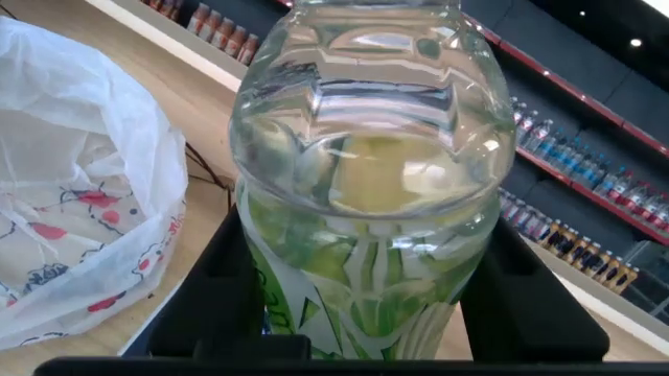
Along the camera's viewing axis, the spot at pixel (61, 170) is 39.5 centimetres out.
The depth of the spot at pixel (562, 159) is 180.5 centimetres.
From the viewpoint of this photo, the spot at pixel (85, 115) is 40.3 centimetres away.
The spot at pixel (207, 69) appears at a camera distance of 47.2 centimetres.
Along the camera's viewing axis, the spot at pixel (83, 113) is 40.0 centimetres out.
